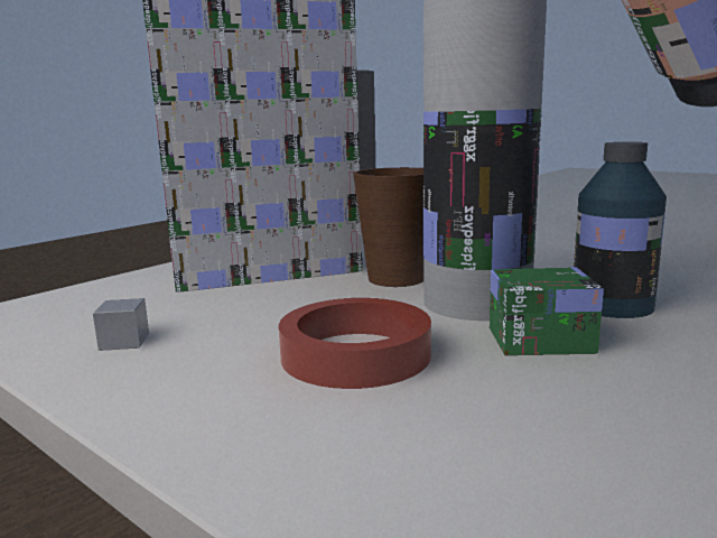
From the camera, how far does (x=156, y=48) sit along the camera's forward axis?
0.496m

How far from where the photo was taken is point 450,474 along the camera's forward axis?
0.267m

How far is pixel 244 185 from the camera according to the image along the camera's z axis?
1.788ft

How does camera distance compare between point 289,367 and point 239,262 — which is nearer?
point 289,367

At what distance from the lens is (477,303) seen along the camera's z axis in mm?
452

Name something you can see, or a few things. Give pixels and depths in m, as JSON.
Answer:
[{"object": "bottle", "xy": [622, 231], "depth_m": 0.435}, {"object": "cube", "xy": [121, 324], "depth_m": 0.416}, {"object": "cup", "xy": [392, 224], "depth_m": 0.525}, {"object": "box", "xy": [545, 312], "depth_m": 0.382}]

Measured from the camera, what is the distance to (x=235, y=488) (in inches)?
10.32

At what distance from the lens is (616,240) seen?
0.438 m

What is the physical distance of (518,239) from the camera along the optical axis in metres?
0.444

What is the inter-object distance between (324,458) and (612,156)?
0.312 meters

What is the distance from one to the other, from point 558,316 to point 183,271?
33.3cm

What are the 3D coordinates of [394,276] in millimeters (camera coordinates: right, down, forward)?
(33, 7, 543)

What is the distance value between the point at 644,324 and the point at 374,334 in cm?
19.8

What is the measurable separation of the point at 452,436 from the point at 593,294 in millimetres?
146

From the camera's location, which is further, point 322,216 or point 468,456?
point 322,216

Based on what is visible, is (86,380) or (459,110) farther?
(459,110)

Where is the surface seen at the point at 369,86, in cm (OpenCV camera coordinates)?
(4.1, -70.2, 230.5)

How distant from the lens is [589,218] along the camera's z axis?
0.449 metres
